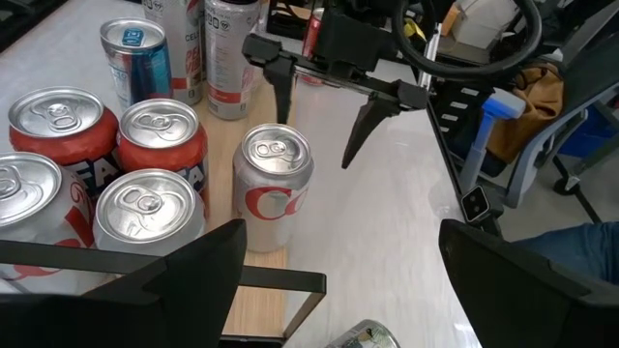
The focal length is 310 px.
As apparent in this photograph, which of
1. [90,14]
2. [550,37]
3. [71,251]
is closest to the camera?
[71,251]

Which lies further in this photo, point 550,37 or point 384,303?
point 550,37

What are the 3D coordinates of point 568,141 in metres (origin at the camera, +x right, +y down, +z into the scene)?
(1.817, -0.256, 2.197)

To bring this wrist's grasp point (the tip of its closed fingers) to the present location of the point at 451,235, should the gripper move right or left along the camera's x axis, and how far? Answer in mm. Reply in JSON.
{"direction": "right", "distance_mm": 33}

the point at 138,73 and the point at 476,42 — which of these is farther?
the point at 476,42

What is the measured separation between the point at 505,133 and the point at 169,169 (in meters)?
1.13

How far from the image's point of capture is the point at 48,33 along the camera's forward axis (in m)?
0.51

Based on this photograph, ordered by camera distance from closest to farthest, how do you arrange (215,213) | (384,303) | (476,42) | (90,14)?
(215,213) → (384,303) → (90,14) → (476,42)

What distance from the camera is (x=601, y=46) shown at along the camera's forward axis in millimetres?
1078

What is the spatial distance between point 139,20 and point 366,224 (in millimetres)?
339

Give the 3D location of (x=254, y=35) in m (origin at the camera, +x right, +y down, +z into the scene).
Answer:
(-0.051, -0.128, 0.280)

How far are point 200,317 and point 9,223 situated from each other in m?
0.16

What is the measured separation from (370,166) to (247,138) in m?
0.29

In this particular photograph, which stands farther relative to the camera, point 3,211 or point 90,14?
point 90,14

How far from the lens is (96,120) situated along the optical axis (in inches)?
8.71

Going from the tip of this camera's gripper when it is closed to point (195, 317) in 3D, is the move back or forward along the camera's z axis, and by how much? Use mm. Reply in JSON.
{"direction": "back", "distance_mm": 39}

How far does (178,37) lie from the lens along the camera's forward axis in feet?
1.12

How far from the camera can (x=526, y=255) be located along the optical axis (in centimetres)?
7.5

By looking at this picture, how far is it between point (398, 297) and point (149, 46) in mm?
365

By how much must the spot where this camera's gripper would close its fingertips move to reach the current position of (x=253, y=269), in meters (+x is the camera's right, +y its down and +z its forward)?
(-0.041, 0.029, 0.054)

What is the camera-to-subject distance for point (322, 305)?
1.116ft

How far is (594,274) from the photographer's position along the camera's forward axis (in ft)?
2.26

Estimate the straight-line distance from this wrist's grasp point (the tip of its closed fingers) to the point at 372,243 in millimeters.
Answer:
312

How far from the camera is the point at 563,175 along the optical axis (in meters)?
2.02

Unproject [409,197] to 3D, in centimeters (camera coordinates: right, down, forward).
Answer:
(14.8, 3.0, 47.4)

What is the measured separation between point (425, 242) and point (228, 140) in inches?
11.62

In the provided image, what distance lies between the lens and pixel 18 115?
205 millimetres
